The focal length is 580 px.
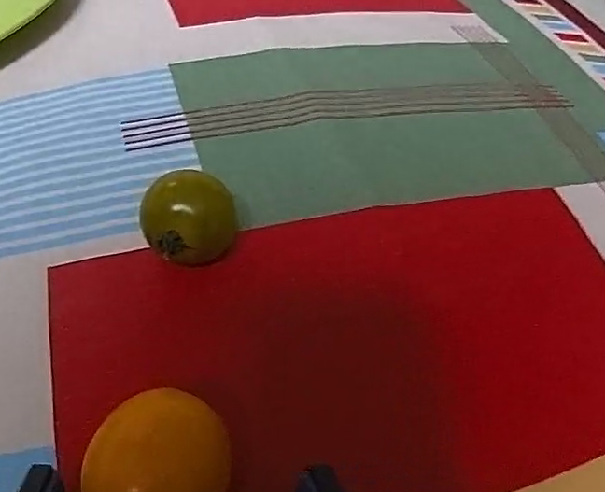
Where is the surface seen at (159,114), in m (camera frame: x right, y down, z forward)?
(-0.055, -0.053, 0.219)

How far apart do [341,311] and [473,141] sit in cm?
10.6

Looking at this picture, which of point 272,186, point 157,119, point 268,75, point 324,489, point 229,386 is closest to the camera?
point 324,489

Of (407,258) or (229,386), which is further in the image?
(407,258)

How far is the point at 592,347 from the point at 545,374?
0.023 m

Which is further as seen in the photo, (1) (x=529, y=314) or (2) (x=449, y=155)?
(2) (x=449, y=155)

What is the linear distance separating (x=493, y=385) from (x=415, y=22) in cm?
21.5

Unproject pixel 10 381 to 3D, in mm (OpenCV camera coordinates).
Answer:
(-77, 35, 135)

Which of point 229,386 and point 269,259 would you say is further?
point 269,259

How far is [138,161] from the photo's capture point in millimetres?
198

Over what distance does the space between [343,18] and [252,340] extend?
20.5 centimetres

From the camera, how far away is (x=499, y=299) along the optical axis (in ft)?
0.563

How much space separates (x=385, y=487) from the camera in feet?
0.421

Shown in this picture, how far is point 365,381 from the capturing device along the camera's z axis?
0.484 feet

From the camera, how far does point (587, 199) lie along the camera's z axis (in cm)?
21.1

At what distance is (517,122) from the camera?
0.787ft

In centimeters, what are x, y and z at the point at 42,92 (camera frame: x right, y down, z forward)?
(-11.0, -7.0, 22.7)

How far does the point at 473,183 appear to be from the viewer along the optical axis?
8.15 inches

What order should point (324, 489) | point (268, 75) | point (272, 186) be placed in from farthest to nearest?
1. point (268, 75)
2. point (272, 186)
3. point (324, 489)

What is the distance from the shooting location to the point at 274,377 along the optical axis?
0.477 ft

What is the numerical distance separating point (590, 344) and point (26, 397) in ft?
0.546

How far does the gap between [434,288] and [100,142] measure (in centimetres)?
13.0

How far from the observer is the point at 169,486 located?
9.9 cm
